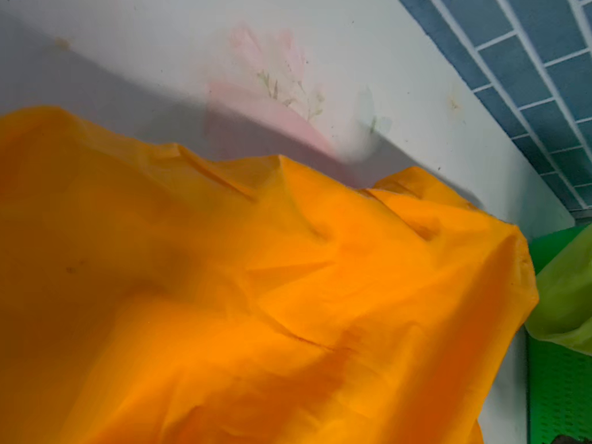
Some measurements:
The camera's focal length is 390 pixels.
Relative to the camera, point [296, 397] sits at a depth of 7 inches.
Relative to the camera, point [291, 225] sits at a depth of 7 inches.
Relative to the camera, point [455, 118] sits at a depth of 18 inches.
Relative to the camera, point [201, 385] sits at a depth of 6 inches.
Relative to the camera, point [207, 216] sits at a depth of 6 inches.
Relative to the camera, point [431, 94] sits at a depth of 16 inches.
